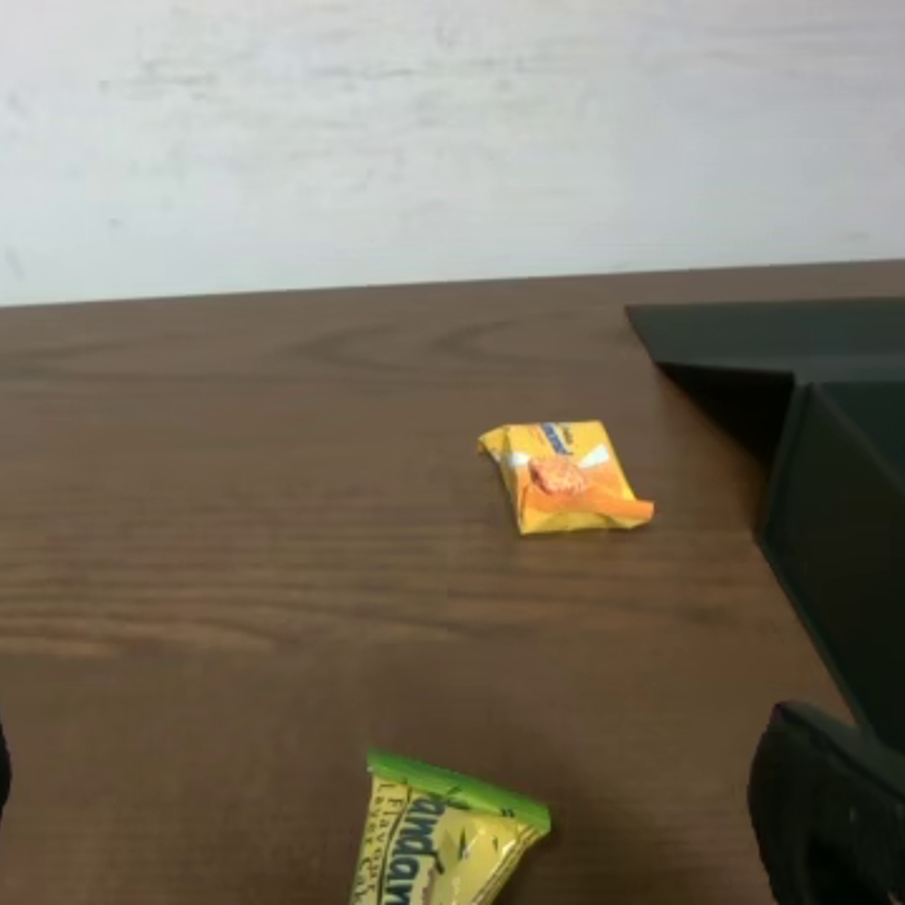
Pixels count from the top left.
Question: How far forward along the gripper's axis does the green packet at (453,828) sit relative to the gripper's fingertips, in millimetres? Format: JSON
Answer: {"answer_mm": 78}

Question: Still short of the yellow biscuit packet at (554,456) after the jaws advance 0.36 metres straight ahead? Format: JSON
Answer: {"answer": false}

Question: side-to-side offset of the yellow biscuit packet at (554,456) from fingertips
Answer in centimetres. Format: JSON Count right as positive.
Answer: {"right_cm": 8.2}

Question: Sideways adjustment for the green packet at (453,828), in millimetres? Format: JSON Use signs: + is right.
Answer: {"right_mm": 22}

